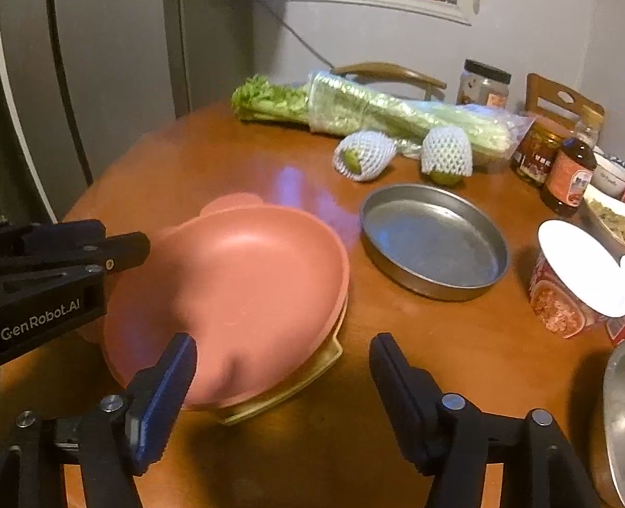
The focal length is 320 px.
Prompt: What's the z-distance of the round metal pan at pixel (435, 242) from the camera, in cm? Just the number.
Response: 27.5

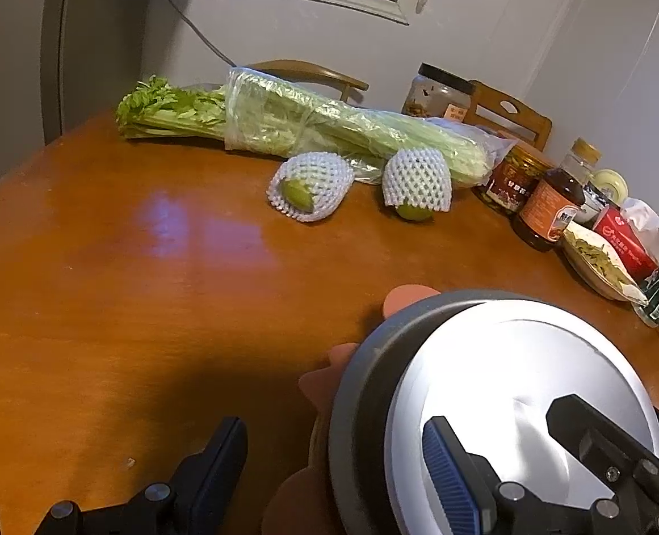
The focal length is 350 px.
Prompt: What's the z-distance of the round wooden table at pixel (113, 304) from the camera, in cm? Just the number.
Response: 17.1

